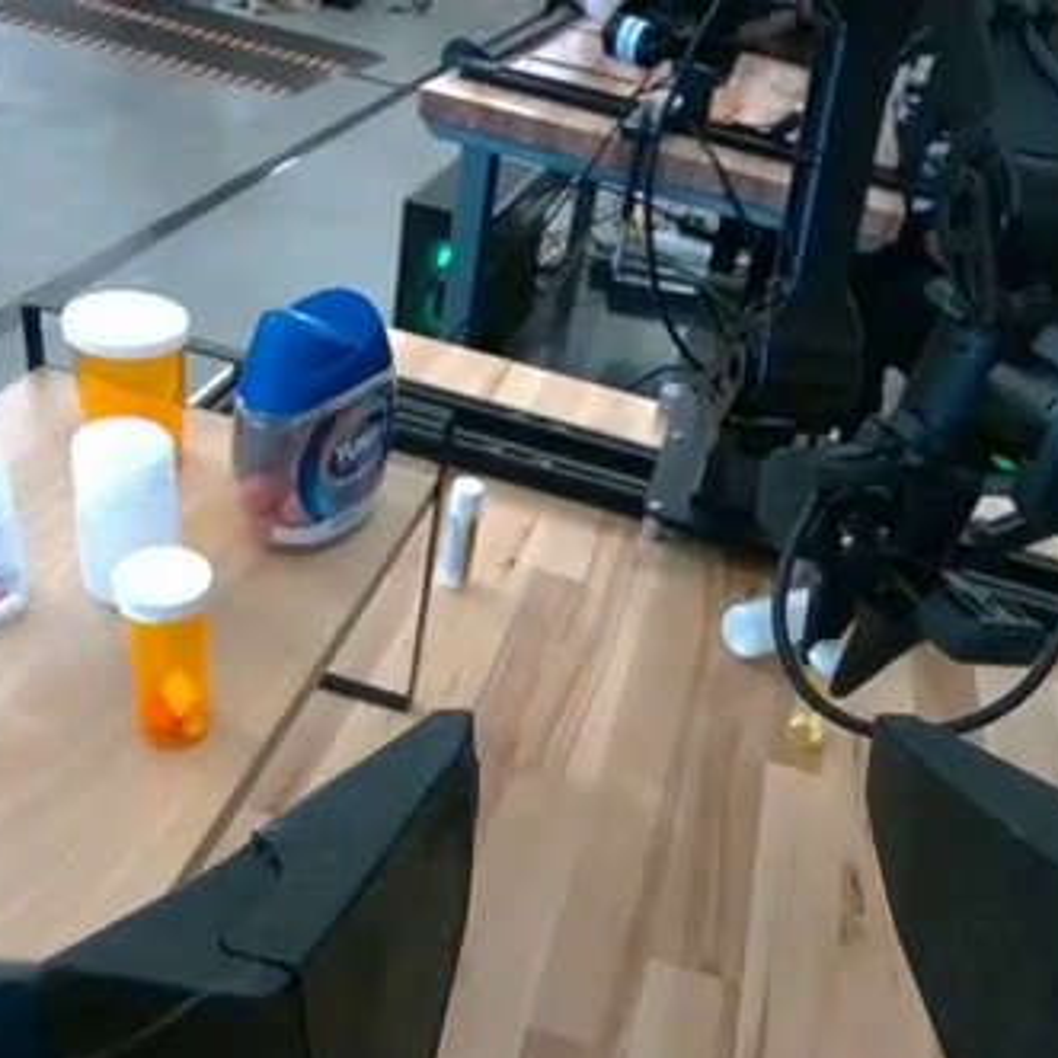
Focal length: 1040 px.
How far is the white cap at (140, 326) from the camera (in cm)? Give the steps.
Physical size: about 4.7 cm
Opposite edges: (62, 326), (190, 326)
Size in the image = 190 - 62 = 128 px
Depth = focal length * physical size / size in the image = 1040 * 4.7 / 128 = 38.2 cm
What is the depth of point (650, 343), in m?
2.821
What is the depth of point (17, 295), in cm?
260.9
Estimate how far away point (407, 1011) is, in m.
0.077
